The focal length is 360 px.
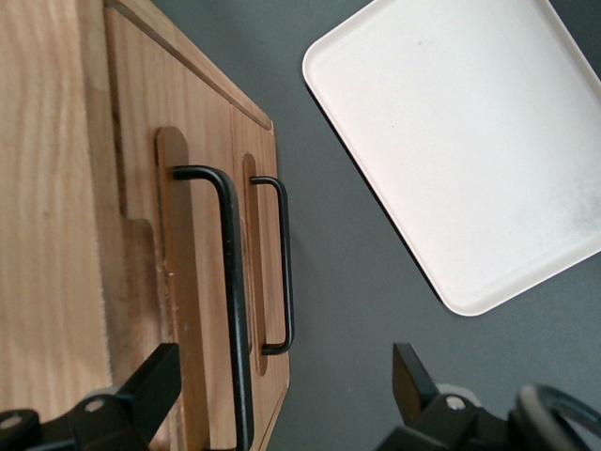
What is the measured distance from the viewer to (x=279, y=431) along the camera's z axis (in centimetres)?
48.8

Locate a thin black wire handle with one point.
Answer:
[227, 283]

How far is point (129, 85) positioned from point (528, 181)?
42.2 centimetres

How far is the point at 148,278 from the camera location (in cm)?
17.0

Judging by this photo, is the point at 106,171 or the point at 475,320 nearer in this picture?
the point at 106,171

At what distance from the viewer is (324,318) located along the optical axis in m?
0.465

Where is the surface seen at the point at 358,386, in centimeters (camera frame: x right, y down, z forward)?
(6.8, 20.8, 46.6)

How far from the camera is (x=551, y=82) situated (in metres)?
0.403

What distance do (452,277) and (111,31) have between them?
41.1 cm

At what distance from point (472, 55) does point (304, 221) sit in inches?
10.84

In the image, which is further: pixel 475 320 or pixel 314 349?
pixel 314 349

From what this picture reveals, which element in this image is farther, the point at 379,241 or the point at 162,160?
the point at 379,241

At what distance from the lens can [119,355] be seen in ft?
0.477

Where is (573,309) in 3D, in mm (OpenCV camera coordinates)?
(314, 98, 419)

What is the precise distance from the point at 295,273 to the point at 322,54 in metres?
0.272

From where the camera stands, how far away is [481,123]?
16.45 inches

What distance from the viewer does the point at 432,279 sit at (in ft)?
1.433

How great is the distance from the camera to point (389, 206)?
439mm
